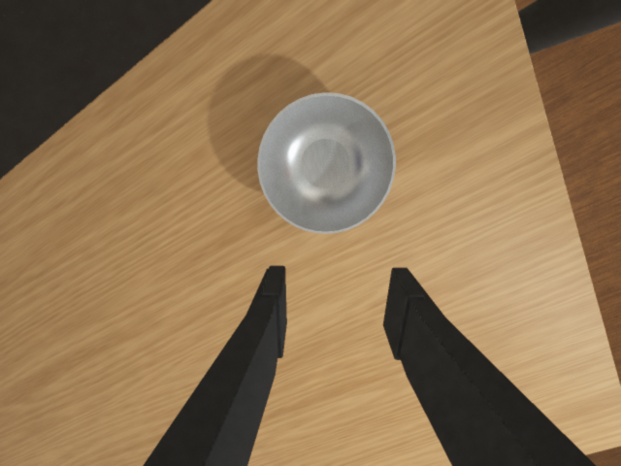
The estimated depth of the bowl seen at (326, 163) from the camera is 34.7 cm.
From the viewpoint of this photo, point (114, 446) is 58.8 cm away.
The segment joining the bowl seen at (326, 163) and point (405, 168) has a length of 10.3 cm.
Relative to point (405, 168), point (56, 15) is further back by 20.5 cm.
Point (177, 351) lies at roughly 48.1 cm from the camera.
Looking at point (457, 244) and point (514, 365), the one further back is point (514, 365).
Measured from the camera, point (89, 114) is 34.1 cm away.
